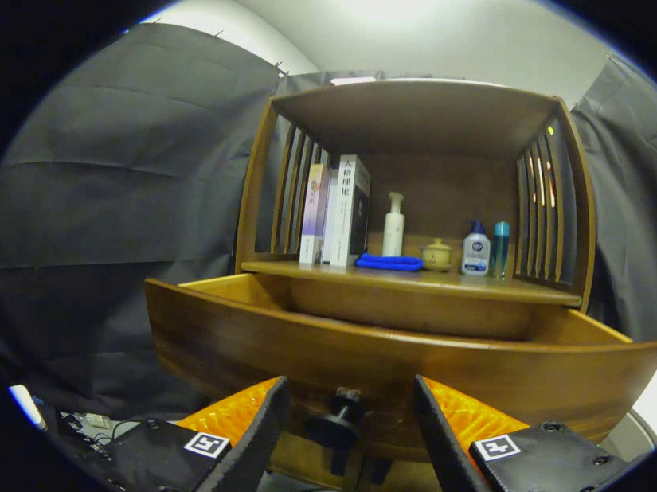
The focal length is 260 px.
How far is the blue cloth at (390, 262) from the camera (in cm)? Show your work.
Actual size: about 13.3 cm
Edges: (357, 260), (422, 265)
Size in pixels = sqrt((422 - 357)^2 + (265 - 260)^2) = 65 px
Depth = focal length * actual size / size in pixels = 260 * 13.3 / 65 = 53.2 cm
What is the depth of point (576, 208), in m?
0.27
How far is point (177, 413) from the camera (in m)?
0.70
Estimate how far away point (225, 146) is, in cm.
87.3
